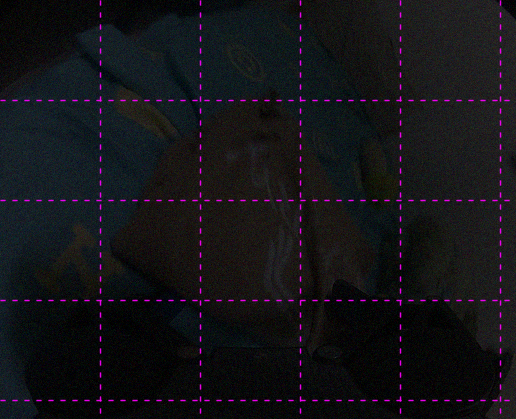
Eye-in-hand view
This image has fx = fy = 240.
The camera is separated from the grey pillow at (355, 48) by 73.6 centimetres.
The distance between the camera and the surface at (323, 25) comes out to 69.7 centimetres.
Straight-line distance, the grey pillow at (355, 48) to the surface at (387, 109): 32.1 centimetres.
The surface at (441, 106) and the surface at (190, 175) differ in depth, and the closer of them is the surface at (190, 175).
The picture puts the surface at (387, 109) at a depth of 90.6 centimetres.
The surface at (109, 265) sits 12.2 centimetres from the camera.
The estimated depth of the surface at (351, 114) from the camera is 67.7 centimetres.
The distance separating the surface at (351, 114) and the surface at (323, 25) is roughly 45.2 centimetres.
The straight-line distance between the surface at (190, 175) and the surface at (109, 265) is 7.3 centimetres.
